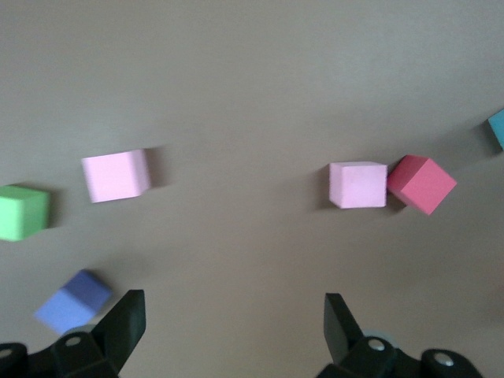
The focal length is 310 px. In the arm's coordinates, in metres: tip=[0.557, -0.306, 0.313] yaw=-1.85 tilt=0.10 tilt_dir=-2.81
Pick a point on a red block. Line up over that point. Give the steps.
Red block: at (421, 183)
Going straight down, the gripper lands at: (236, 198)
Gap right in the image: about 0.263 m
Gap up in the image: about 0.025 m
Image right, in the arm's axes = (cos(yaw), sin(yaw)) = (cos(-1.85), sin(-1.85)) = (-0.276, -0.961)
Image up, in the arm's axes = (-sin(yaw), cos(yaw)) = (0.961, -0.276)
Move = gap right * image right + gap up * image up = 0.263 * (-0.276, -0.961) + 0.025 * (0.961, -0.276) = (-0.049, -0.260) m
New position = tip + move = (0.557, -0.306) + (-0.049, -0.260) = (0.508, -0.566) m
Length of the move = sqrt((-0.049)^2 + (-0.260)^2) = 0.265 m
Already lined up (within 0.02 m)? 0.265 >= 0.02, so no
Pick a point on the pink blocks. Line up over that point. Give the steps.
Pink blocks: at (115, 176)
Going straight down, the gripper lands at: (236, 198)
Gap right in the image: about -0.158 m
Gap up in the image: about 0.047 m
Image right, in the arm's axes = (cos(yaw), sin(yaw)) = (cos(-1.85), sin(-1.85)) = (-0.276, -0.961)
Image up, in the arm's axes = (-sin(yaw), cos(yaw)) = (0.961, -0.276)
Move = gap right * image right + gap up * image up = -0.158 * (-0.276, -0.961) + 0.047 * (0.961, -0.276) = (0.089, 0.139) m
New position = tip + move = (0.557, -0.306) + (0.089, 0.139) = (0.646, -0.167) m
Length of the move = sqrt(0.089^2 + 0.139^2) = 0.165 m
Already lined up (within 0.02 m)? 0.165 >= 0.02, so no
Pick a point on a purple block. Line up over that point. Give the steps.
Purple block: at (72, 302)
Going straight down, the gripper lands at: (236, 198)
Gap right in the image: about -0.240 m
Gap up in the image: about -0.133 m
Image right, in the arm's axes = (cos(yaw), sin(yaw)) = (cos(-1.85), sin(-1.85)) = (-0.276, -0.961)
Image up, in the arm's axes = (-sin(yaw), cos(yaw)) = (0.961, -0.276)
Move = gap right * image right + gap up * image up = -0.240 * (-0.276, -0.961) + (-0.133) * (0.961, -0.276) = (-0.062, 0.267) m
New position = tip + move = (0.557, -0.306) + (-0.062, 0.267) = (0.495, -0.039) m
Length of the move = sqrt((-0.062)^2 + 0.267^2) = 0.274 m
Already lined up (within 0.02 m)? 0.274 >= 0.02, so no
